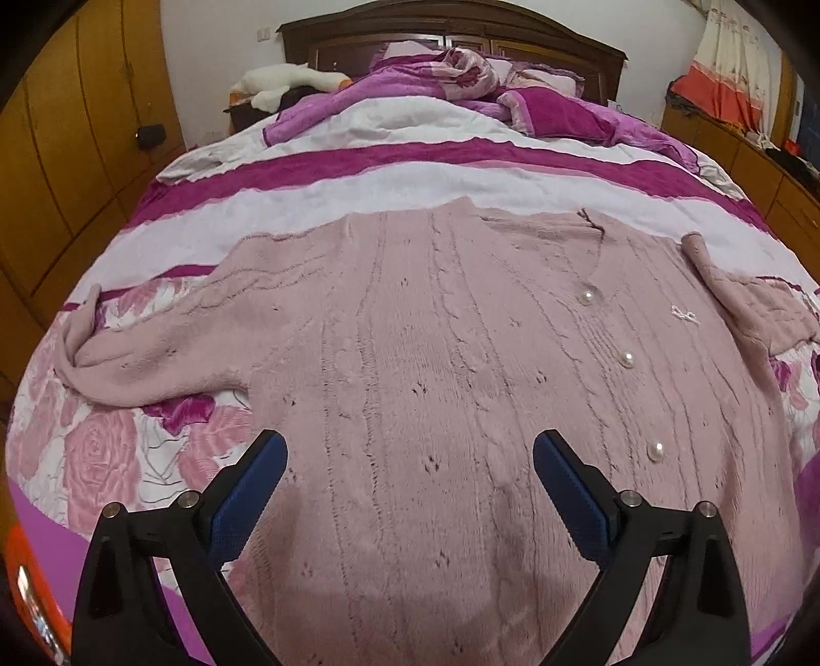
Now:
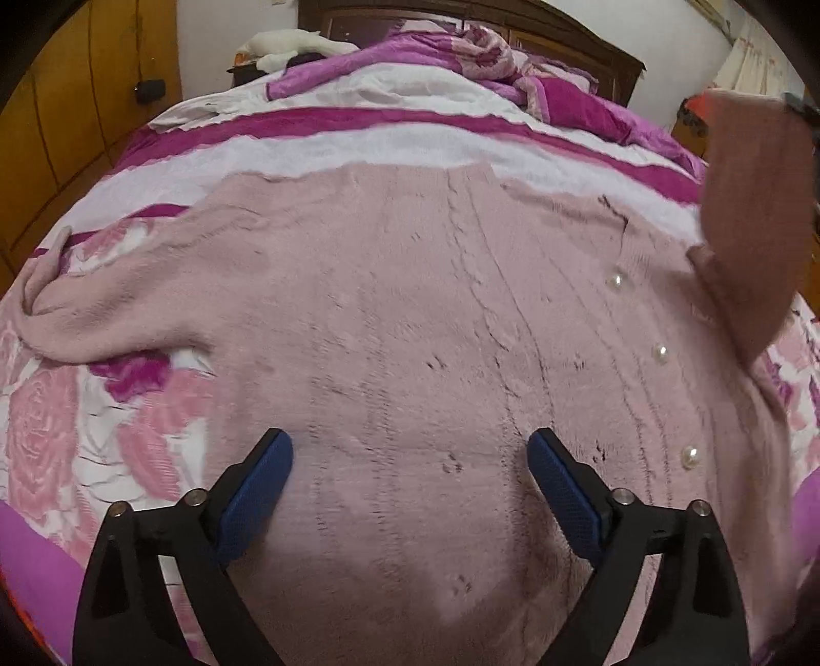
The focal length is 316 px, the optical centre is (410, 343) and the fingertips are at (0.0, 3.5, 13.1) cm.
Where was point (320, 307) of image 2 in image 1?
[328, 352]
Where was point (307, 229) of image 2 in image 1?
[313, 283]
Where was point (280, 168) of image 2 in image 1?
[285, 224]
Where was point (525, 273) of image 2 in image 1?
[497, 303]
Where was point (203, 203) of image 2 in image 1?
[224, 267]
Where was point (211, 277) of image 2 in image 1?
[241, 332]
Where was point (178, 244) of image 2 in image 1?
[208, 305]
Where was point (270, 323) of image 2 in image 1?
[291, 367]
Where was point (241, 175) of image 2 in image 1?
[252, 238]
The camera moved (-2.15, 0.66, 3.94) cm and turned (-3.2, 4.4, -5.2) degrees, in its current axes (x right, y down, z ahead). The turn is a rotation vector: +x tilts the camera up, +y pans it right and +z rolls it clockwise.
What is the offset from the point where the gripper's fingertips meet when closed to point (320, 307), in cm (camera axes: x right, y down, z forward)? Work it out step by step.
Match in image 1: (328, 352)
Lens distortion: small
With the camera's turn undone = (328, 352) rotated by (3.2, -4.4, 5.2) degrees = (302, 326)
Parallax in y = 326 - 307 = 19 px
Pixels from centre = 326 - 343 = -17 px
Depth = (focal length * move down - pixels from centre * move ahead) / parallax = (316 * 0.66 - (-17) * 3.94) / 19 = (208.56 - (-66.98)) / 19 = 275.54 / 19 = 14.5 cm
Right of the camera ≈ -4.3 cm
Down from the camera ≈ -1.7 cm
From the fingertips = (right, down, depth) - fingertips = (-4.3, -1.7, 14.5) - (0.0, 3.5, 13.1) = (-4.3, -5.2, 1.4) cm
If I closed now, would that point be between the fingertips? no
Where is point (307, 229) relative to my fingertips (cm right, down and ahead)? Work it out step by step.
Match in image 1: (313, 283)
Lens distortion: too large to triangulate
Depth ≈ 18.4 cm
Right of the camera ≈ -6.5 cm
Down from the camera ≈ -7.3 cm
From the fingertips = (right, down, depth) - fingertips = (-6.5, -7.3, 18.4) - (0.0, 3.5, 13.1) = (-6.5, -10.8, 5.3) cm
If I closed now, would that point be between the fingertips? no
